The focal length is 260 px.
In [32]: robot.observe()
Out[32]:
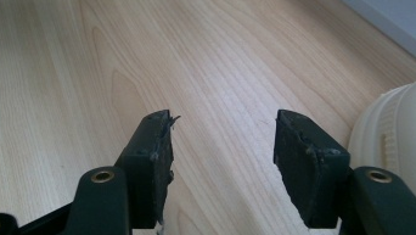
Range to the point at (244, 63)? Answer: Roughly 21.1cm.
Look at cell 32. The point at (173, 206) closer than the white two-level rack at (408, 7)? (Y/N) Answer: Y
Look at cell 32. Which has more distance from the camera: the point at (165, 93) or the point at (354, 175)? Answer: The point at (165, 93) is the farther one.
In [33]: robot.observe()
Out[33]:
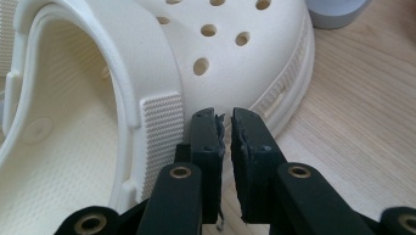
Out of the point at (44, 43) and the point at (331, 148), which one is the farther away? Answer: That would be the point at (331, 148).
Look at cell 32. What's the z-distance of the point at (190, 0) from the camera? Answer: That's 24.7cm.
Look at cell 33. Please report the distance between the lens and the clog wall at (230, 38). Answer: That's 10.1cm.
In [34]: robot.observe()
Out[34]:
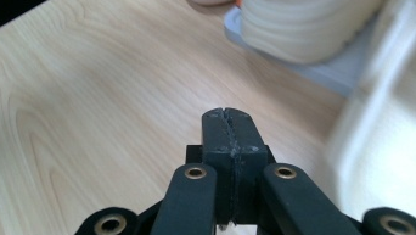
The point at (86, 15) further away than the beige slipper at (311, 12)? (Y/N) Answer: Y
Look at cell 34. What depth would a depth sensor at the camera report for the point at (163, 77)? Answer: Somewhere near 24.5cm.
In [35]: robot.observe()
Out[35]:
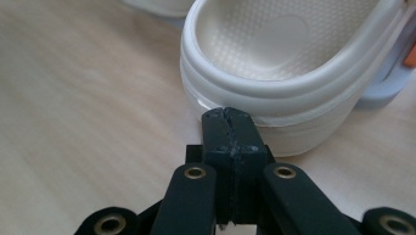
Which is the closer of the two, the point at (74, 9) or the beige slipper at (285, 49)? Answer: Should be the beige slipper at (285, 49).
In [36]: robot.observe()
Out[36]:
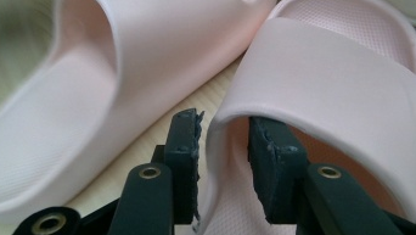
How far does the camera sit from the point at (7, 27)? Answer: Approximately 26.3cm.
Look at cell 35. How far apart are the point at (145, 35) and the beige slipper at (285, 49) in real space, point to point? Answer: Just about 12.1cm.
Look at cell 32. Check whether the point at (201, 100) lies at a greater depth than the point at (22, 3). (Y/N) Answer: N
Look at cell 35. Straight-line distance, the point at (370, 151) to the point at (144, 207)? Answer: About 12.4cm.
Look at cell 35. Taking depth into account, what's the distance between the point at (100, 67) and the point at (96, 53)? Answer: 1.7cm or so.
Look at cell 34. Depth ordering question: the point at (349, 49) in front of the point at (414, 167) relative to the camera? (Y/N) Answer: N
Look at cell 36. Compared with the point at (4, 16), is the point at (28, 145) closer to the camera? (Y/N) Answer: Y
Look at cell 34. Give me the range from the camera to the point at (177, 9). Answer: Approximately 30.3cm.
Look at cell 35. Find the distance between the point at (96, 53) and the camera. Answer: About 20.5cm.
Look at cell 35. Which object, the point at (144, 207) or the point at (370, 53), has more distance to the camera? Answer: It would be the point at (144, 207).
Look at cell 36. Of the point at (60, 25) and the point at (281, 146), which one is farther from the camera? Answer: Farther: the point at (60, 25)
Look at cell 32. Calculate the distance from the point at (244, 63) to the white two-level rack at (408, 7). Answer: That's roughly 13.1cm.
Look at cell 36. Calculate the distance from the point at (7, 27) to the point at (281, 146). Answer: It's about 31.0cm.
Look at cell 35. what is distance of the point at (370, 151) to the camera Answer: About 14.1cm from the camera.
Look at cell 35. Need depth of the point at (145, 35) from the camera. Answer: The depth is 20.7cm.
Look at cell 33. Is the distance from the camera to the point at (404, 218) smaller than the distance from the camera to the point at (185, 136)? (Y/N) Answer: Y
